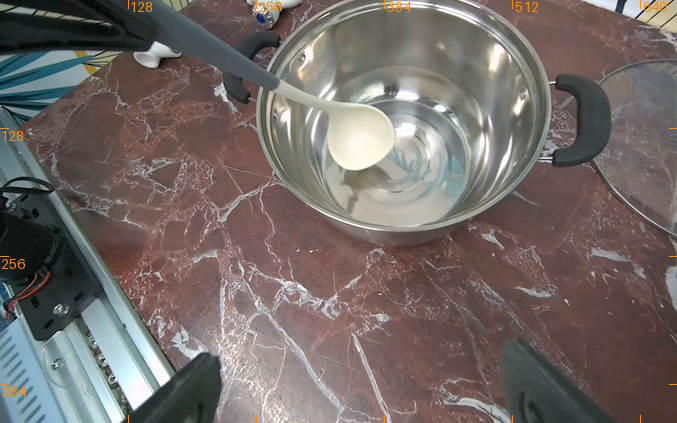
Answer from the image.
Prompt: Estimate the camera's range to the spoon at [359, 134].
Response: 32.4 cm or so.

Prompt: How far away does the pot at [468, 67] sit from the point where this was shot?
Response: About 30.5 cm from the camera.

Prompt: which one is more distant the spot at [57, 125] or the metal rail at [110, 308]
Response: The spot at [57, 125] lies farther out.

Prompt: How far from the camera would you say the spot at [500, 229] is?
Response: About 31.4 cm from the camera.

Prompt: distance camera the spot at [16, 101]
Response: Its depth is about 52.6 cm.

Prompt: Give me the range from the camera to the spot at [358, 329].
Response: Its depth is about 30.5 cm.

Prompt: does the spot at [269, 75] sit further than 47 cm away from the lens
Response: No.

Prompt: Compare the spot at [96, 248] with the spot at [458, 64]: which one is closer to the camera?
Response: I'd say the spot at [458, 64].

